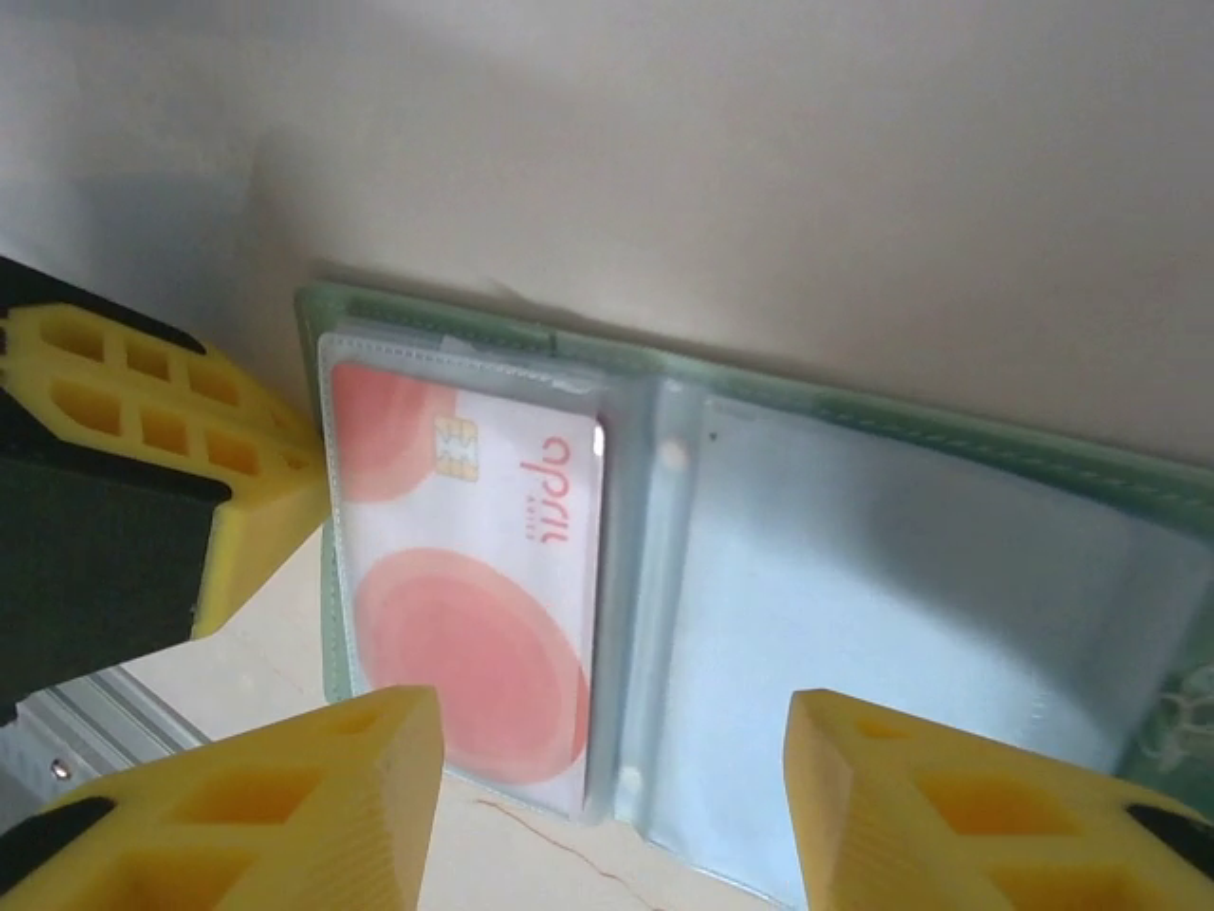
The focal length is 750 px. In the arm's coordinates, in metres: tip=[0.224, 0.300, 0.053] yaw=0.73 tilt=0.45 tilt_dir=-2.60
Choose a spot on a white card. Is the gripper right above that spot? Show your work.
White card: at (475, 570)
Spot straight below the gripper: (711, 578)
Offset right in the image: about -0.041 m
Offset up in the image: about -0.004 m
Image right, in the arm's axes = (cos(yaw), sin(yaw)) = (cos(0.73), sin(0.73)) = (0.745, 0.667)
Image up, in the arm's axes = (-sin(yaw), cos(yaw)) = (-0.667, 0.745)
Move = offset right * image right + offset up * image up = -0.041 * (0.745, 0.667) + (-0.004) * (-0.667, 0.745) = (-0.028, -0.030) m
Goal = tip + move = (0.224, 0.300) + (-0.028, -0.030) = (0.196, 0.270) m
Distance to move = sqrt((-0.028)^2 + (-0.030)^2) = 0.041 m
Lined up (within 0.02 m)? 0.041 >= 0.02, so no
